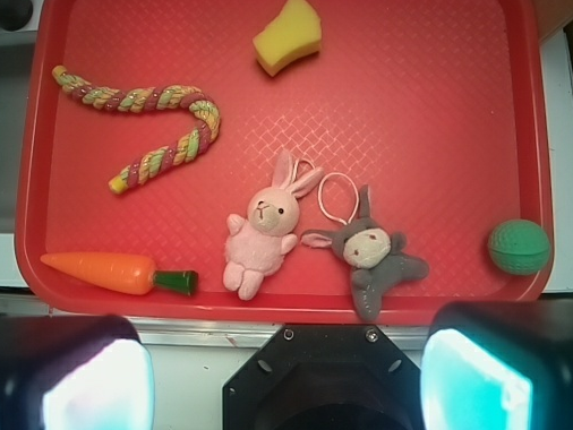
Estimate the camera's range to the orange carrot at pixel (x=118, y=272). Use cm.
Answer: 26.8
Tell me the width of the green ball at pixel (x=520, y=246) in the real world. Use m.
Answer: 0.041
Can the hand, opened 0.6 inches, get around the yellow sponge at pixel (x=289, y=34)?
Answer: no
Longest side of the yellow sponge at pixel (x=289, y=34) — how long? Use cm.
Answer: 5.9
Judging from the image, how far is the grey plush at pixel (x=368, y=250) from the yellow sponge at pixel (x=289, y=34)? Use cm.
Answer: 16.7
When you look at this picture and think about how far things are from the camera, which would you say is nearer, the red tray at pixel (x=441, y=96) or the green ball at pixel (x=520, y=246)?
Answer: green ball
